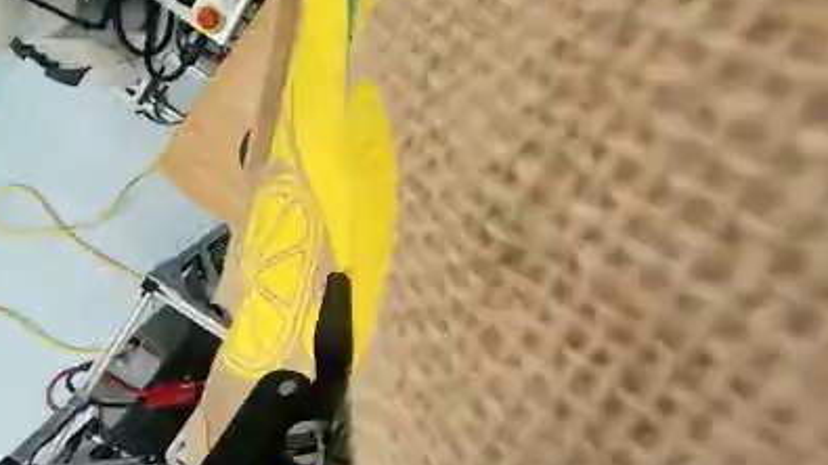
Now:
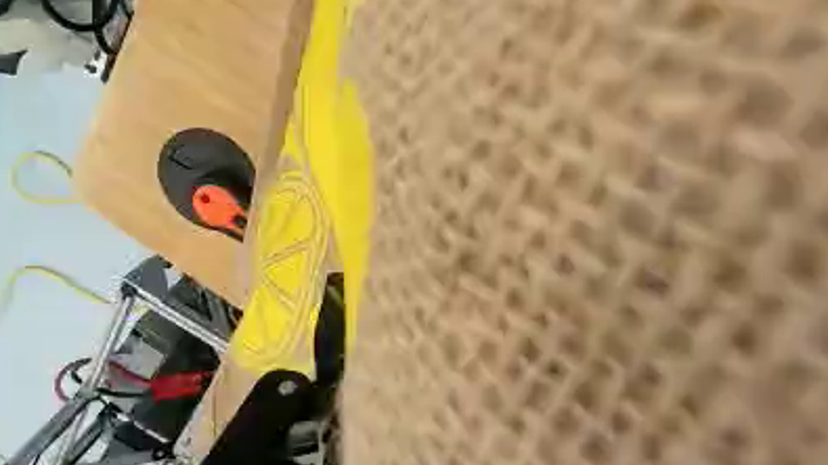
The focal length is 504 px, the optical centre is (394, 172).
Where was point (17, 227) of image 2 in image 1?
out of view
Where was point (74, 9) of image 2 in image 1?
[135, 38]
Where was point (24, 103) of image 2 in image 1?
[12, 135]
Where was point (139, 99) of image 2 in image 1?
[235, 93]
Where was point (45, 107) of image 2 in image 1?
[34, 140]
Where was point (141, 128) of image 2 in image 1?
[232, 116]
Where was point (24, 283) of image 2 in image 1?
out of view
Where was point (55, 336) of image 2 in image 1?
out of view
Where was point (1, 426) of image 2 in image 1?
out of view
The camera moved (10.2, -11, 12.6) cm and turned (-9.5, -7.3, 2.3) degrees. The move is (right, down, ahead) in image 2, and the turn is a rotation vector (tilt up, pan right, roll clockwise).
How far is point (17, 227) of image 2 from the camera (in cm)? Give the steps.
In image 1: out of view, so can't triangulate
Depth by eye ≈ 141.5 cm
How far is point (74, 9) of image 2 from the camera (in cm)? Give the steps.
In image 1: (135, 38)
Lens distortion: small
Corrected for the turn = (135, 38) rotated by (9.5, 7.3, -2.3) degrees = (193, -36)
Disparity in x = 193 − 74 = 119 px
Pixels from centre = 193 − 394 = -201 px
Depth = (focal length × move right − pixels from centre × move ahead) / disparity = (504 × 10.2 − (-201) × 12.6) / 119 = (5140.8 − (-2532.6)) / 119 = 7673.4 / 119 = 64.5 cm
